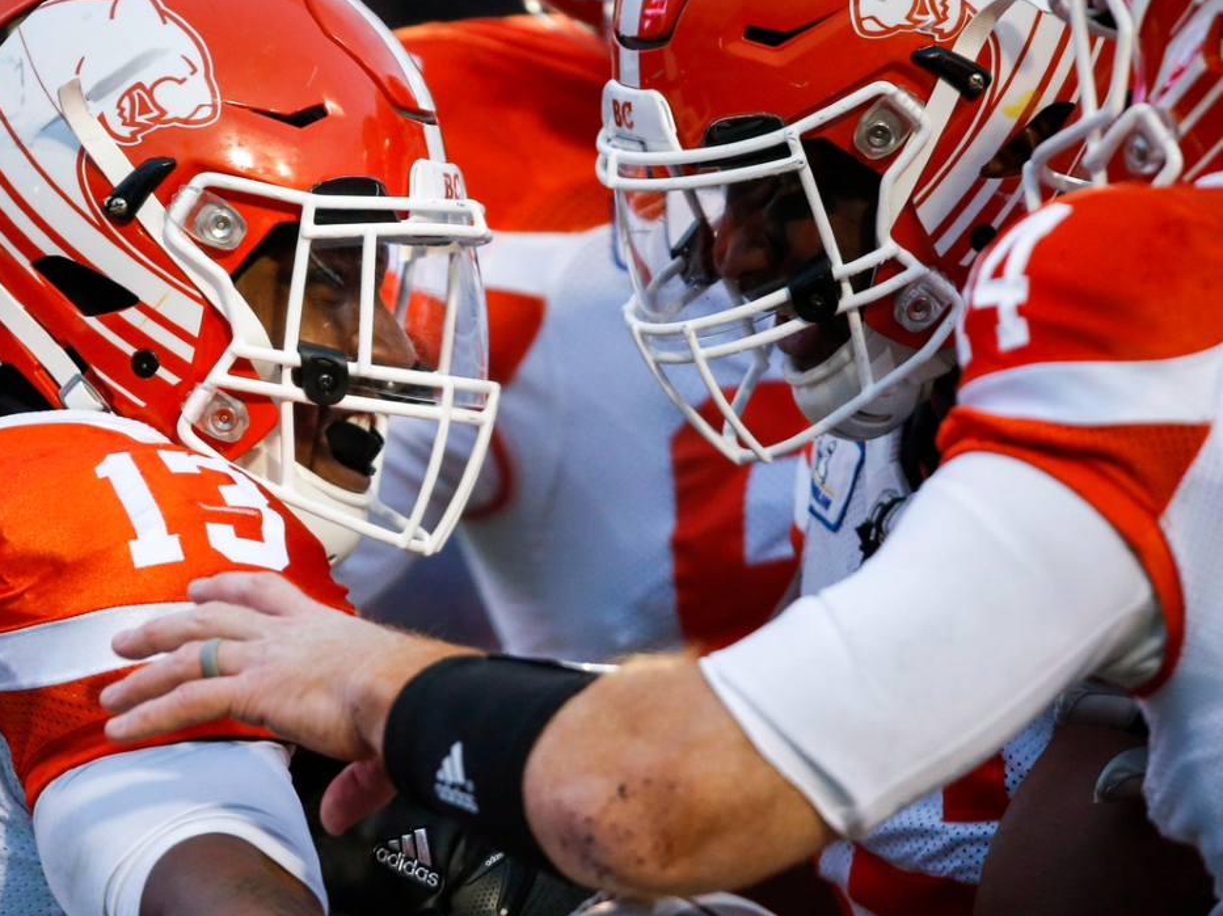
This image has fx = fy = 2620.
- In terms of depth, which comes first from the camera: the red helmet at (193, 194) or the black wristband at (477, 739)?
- The black wristband, by the look of it.
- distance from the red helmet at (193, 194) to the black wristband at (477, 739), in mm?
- Close to 492 millimetres.
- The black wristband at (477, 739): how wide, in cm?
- Roughly 7.3 centimetres.
